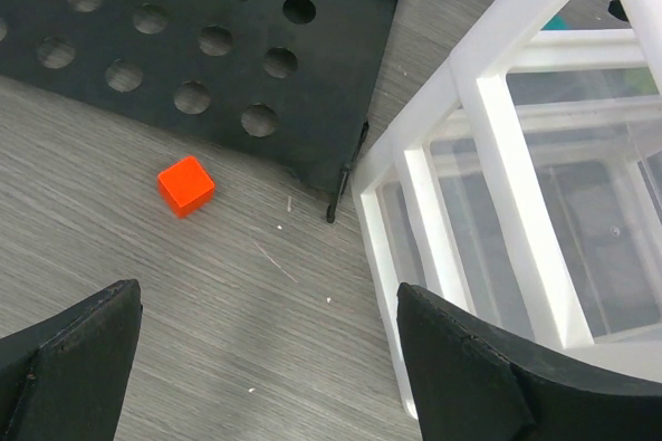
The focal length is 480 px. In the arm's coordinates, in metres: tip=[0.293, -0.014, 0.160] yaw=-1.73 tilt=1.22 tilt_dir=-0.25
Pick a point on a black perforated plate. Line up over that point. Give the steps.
Black perforated plate: at (231, 55)
Spot straight below the gripper: (215, 349)
Offset right in the picture ≈ 0.001 m
Offset up in the picture ≈ 0.194 m
Picture right, in the arm's axes = (cos(yaw), sin(yaw)) = (cos(-1.73), sin(-1.73)) = (-0.159, -0.987)
Picture up, in the arm's axes = (-sin(yaw), cos(yaw)) = (0.987, -0.159)
Move = offset right × picture right + offset up × picture up = 0.001 × (-0.159, -0.987) + 0.194 × (0.987, -0.159) = (0.191, -0.032) m
Goal = tip + move = (0.293, -0.014) + (0.191, -0.032) = (0.484, -0.046) m
Length of the move = √(0.191² + (-0.032)²) = 0.194 m
Already lined up (within 0.02 m)? 0.194 ≥ 0.02, so no
